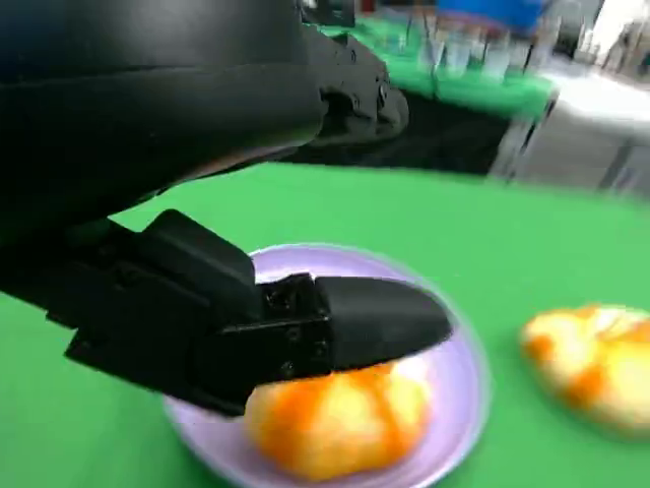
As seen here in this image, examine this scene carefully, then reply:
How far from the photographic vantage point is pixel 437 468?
7.49 inches

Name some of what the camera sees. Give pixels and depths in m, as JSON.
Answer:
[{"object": "bread", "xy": [341, 422], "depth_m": 0.188}, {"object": "plate", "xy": [463, 406], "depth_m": 0.233}]

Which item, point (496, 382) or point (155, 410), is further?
point (496, 382)

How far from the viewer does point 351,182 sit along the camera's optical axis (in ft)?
1.707

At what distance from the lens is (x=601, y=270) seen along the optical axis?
1.382 ft

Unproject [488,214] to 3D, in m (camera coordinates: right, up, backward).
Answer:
(0.196, 0.040, -0.499)

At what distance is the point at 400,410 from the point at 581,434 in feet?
0.449

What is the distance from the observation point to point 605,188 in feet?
3.423

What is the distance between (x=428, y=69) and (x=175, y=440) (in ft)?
2.703

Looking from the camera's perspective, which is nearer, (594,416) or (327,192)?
(594,416)

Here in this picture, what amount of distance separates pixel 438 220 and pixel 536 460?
0.928 feet

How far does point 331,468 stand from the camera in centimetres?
18.7

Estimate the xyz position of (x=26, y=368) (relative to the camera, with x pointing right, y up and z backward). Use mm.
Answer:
(-179, -73, -233)

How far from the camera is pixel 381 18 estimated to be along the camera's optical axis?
1392 mm

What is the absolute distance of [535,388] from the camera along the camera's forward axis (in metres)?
0.274

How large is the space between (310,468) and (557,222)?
18.10 inches

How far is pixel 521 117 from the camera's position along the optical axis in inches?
34.01

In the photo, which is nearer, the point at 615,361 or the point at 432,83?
the point at 615,361
